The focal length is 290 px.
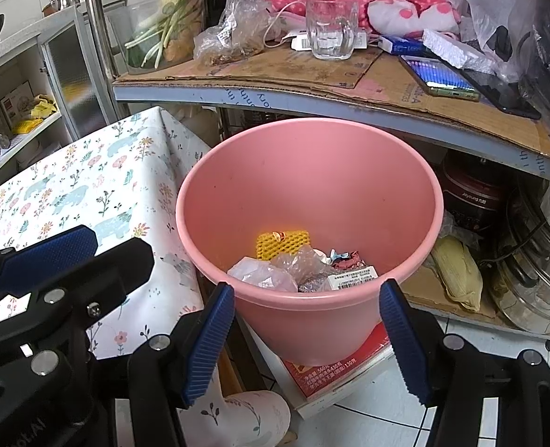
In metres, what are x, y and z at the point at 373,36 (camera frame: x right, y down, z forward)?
(0.176, -0.348, 0.432)

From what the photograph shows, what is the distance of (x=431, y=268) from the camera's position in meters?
0.560

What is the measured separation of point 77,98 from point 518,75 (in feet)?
3.907

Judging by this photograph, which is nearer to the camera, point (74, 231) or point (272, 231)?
point (74, 231)

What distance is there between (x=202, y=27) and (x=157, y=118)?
0.868 feet

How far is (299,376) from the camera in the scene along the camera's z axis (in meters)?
0.340

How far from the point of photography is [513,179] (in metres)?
0.440

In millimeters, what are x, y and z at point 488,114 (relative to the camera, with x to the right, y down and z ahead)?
(242, -124, 246)

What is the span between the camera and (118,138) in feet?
1.204

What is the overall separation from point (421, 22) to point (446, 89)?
23.8 centimetres

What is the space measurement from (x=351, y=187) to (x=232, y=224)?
14.4cm

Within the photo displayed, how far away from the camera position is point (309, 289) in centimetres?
31.7

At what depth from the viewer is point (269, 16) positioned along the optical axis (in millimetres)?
386

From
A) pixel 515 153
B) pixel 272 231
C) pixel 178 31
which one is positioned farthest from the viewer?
pixel 178 31

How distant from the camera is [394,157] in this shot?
0.871 feet

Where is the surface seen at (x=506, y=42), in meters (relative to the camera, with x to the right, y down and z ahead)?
(0.404, -0.324, 0.311)

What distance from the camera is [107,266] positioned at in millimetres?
86

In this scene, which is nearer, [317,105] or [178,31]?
[317,105]

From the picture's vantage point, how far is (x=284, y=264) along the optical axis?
0.982ft

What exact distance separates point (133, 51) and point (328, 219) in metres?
0.500

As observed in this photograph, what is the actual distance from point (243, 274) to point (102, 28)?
2.005 feet

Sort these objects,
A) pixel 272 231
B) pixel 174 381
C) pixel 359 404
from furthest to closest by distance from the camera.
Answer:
pixel 359 404, pixel 272 231, pixel 174 381

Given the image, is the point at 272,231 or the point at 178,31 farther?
the point at 178,31
